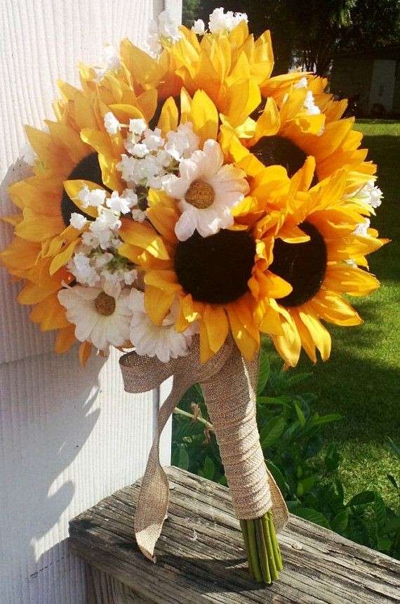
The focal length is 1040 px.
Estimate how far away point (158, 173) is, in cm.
61.4
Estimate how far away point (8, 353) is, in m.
0.693
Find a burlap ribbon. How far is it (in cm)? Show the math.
Pixel: (229, 431)
Edge pixels: (195, 338), (239, 517)
Apparent span = sqrt((239 - 195)^2 + (517 - 338)^2) = 184 px
Real span: about 12.7 cm
Depth = focal length * real span / apparent span = 1040 * 12.7 / 184 = 71.8 cm
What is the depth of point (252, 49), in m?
0.653
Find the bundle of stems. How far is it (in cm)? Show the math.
Pixel: (262, 548)
Edge pixels: (257, 518), (268, 583)
Apparent span = sqrt((268 - 257)^2 + (583 - 518)^2) = 66 px
Real span: about 4.6 cm
Depth = focal length * real span / apparent span = 1040 * 4.6 / 66 = 72.5 cm
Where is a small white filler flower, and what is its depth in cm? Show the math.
Pixel: (205, 192)
Edge pixels: (184, 240), (217, 143)
Apparent span = sqrt((217 - 184)^2 + (240 - 143)^2) = 102 px
Real span: about 6.0 cm
Depth = focal length * real span / apparent span = 1040 * 6.0 / 102 = 61.2 cm
